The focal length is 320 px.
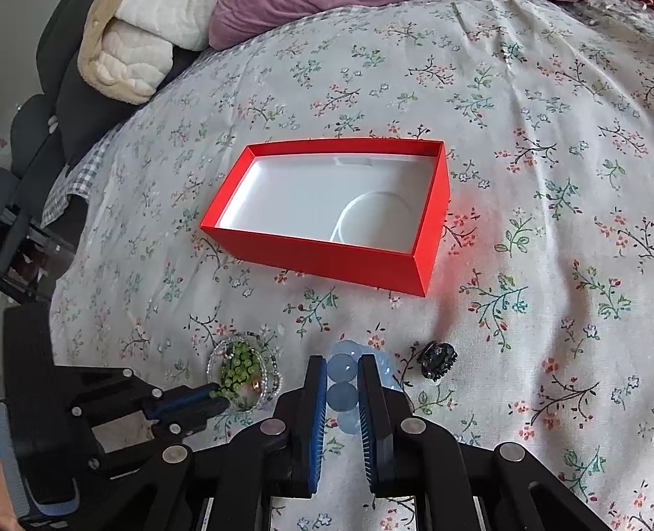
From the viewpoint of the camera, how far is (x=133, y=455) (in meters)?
0.136

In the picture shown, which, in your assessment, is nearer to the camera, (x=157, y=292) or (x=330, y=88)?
(x=157, y=292)

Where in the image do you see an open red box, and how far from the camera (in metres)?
(327, 208), 0.230 metres

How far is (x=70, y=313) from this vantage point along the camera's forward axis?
39.9 centimetres

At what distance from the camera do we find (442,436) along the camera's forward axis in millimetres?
68

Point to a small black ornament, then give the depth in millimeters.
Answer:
(436, 359), 171 millimeters

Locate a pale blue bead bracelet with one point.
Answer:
(342,381)

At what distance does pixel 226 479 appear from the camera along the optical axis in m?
0.056

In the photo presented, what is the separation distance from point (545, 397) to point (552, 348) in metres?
0.031

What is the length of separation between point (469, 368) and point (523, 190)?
14.2 centimetres

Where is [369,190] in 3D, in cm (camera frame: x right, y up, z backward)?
(3.0, 5.3, -22.1)

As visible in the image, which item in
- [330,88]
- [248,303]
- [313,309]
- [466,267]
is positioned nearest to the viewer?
[466,267]

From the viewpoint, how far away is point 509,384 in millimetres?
159

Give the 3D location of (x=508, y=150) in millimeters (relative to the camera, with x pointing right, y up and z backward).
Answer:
(153, 101, -229)

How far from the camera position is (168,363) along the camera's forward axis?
270mm

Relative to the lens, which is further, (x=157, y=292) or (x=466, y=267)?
(x=157, y=292)

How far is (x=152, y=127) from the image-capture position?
515 mm

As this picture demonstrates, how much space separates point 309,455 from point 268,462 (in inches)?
0.40

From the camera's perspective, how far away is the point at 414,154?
0.214 m

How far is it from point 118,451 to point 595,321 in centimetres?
30.1
